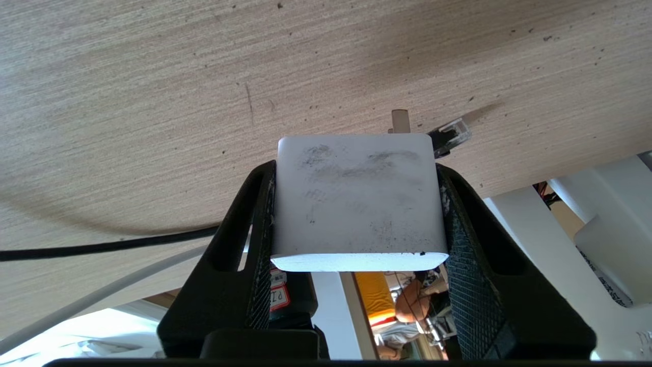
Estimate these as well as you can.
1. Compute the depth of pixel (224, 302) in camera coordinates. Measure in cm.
7.4 cm or so.
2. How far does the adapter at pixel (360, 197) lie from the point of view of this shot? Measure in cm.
It's roughly 11.0 cm from the lens.
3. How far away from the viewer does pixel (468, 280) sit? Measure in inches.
3.6 in or so.
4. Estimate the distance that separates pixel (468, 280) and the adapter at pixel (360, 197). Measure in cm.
Roughly 4.1 cm.
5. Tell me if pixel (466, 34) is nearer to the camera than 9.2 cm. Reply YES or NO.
NO.
